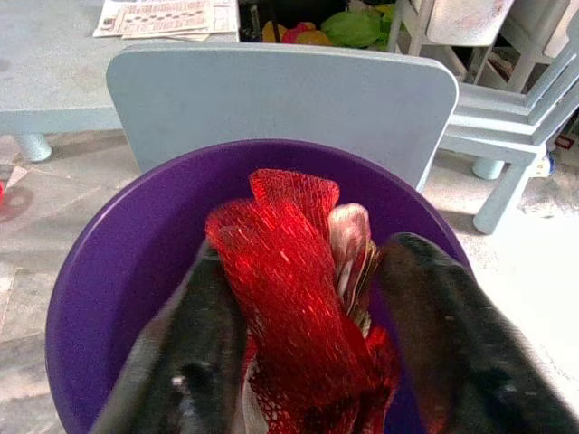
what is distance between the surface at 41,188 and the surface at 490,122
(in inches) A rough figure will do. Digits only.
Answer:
51
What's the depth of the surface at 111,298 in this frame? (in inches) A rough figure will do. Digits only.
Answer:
12
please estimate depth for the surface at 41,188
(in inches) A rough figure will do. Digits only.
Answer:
44
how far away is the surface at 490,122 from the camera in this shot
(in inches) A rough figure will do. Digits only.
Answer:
38
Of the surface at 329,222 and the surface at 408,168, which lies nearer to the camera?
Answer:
surface at 329,222
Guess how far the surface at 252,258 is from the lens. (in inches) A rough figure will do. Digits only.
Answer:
3
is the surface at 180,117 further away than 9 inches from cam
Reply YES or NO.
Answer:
YES.
